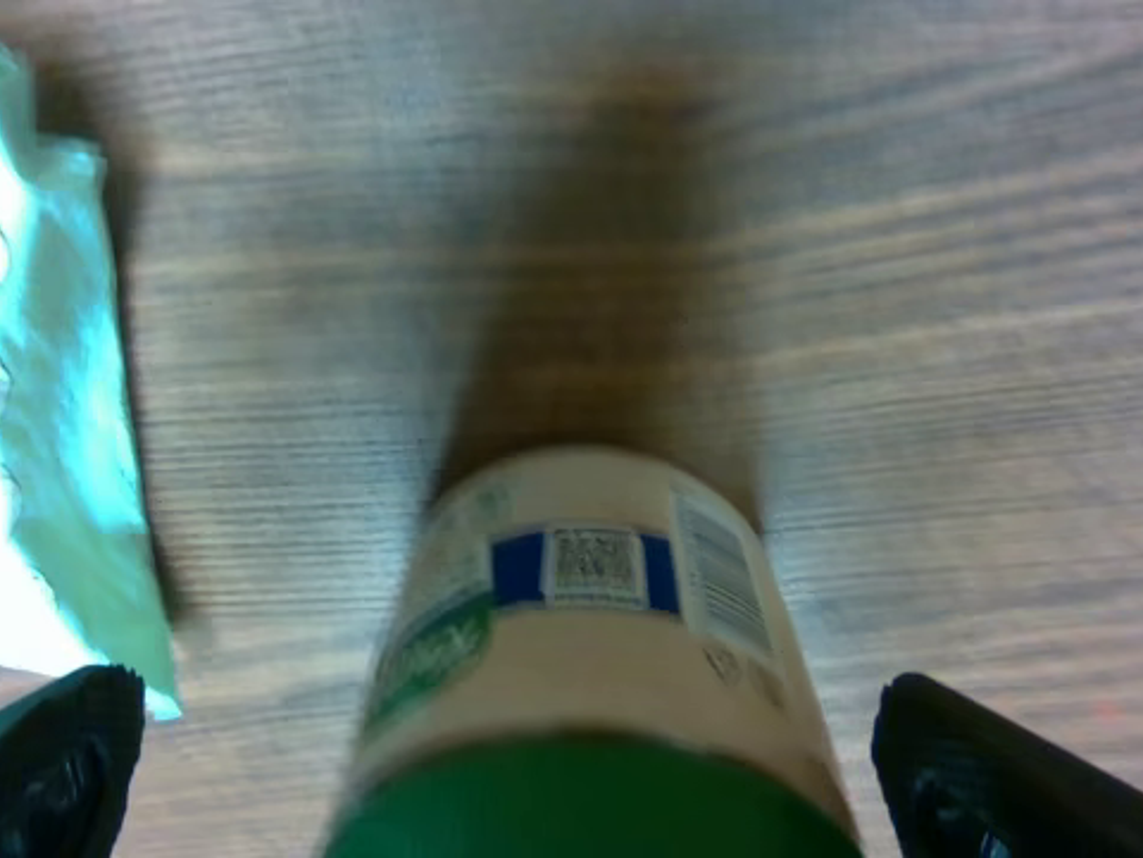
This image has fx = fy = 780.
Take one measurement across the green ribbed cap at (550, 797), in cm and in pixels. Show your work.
True size ≈ 4.5 cm
Endpoints: (365, 797), (798, 797)
Apparent size = 798 - 365 = 433 px
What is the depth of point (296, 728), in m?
0.17
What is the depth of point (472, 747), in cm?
8.0
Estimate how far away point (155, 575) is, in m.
0.15
